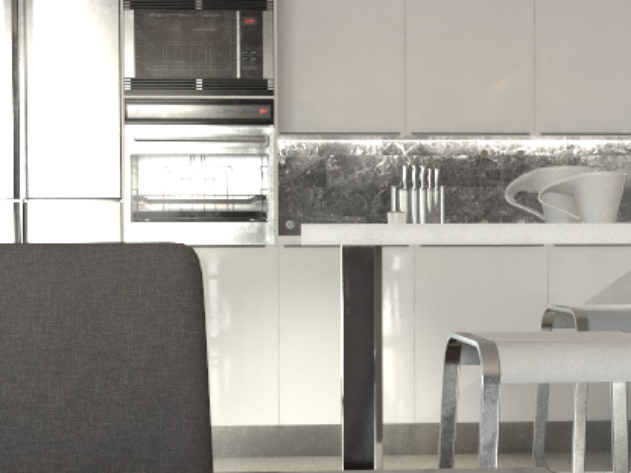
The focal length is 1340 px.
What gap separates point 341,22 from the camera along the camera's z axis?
6.25m

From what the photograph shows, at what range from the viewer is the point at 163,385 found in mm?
1420

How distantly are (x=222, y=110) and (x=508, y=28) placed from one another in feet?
4.68

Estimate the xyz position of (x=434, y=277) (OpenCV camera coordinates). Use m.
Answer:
(0.53, 0.19, 6.02)

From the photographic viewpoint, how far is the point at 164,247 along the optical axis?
1.47 m

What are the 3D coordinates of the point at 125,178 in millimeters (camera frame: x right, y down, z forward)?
(-840, -254, 5915)

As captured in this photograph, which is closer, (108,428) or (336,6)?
(108,428)

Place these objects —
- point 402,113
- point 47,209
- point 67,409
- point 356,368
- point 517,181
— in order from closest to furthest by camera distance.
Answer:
1. point 67,409
2. point 356,368
3. point 517,181
4. point 47,209
5. point 402,113

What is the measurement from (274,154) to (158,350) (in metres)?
4.57

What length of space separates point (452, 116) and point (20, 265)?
4.98m

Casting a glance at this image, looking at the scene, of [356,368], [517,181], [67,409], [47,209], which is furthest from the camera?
[47,209]

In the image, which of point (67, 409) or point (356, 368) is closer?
point (67, 409)

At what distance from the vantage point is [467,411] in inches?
237

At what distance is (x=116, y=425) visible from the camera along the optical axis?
4.62 ft

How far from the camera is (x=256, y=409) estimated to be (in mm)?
5952

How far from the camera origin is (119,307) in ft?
4.71

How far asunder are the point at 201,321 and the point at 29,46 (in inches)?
183

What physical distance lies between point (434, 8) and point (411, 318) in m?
1.46

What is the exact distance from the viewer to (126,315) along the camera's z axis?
1433mm

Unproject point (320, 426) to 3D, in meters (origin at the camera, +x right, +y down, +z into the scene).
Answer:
(0.02, 0.86, 6.02)

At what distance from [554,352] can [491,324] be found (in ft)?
12.8

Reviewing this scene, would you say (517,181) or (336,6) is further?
(336,6)

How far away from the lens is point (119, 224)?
592 cm
